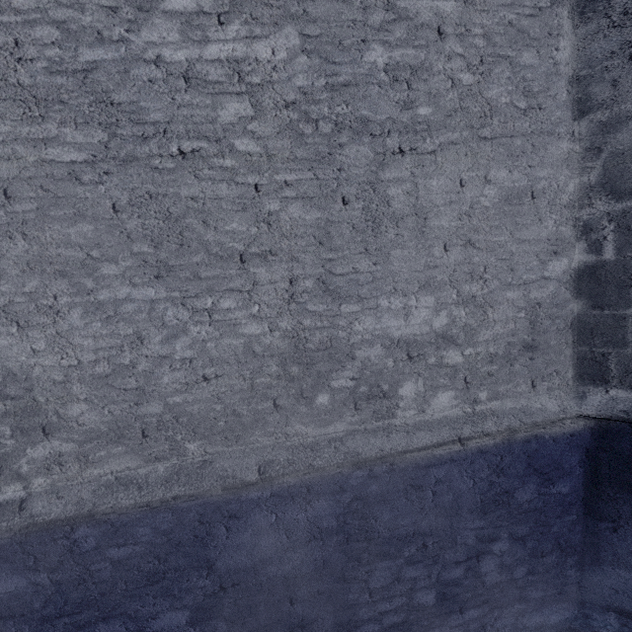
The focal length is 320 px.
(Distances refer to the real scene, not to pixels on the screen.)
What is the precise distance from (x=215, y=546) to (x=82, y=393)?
1473 millimetres

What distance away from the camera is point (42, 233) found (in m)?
2.12

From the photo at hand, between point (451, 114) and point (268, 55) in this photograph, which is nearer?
point (268, 55)

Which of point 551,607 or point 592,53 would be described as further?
point 551,607

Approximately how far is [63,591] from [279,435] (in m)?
1.77

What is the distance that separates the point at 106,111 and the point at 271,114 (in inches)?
43.2

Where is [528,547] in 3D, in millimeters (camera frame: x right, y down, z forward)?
(1901, 2068, 2822)

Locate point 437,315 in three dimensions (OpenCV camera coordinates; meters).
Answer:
(1.01, 0.00, 2.61)

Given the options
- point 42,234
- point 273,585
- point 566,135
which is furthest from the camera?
point 566,135

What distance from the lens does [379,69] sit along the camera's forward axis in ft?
7.75

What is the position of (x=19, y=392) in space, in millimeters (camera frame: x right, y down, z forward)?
(-2054, 530, 2188)

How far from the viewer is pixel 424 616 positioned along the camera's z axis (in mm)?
2740

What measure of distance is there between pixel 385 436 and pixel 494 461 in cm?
94

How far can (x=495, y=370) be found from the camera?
274 cm

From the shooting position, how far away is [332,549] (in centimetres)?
247

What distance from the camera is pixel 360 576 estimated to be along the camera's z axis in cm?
256

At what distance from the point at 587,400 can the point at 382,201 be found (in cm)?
249

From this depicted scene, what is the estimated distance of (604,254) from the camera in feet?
8.70

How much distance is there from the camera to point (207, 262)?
2299 mm

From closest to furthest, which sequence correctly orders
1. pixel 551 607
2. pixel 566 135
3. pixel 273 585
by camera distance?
pixel 273 585 < pixel 566 135 < pixel 551 607

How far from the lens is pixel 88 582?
7.24 ft

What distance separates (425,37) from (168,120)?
2.01 metres

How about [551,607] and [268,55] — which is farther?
[551,607]
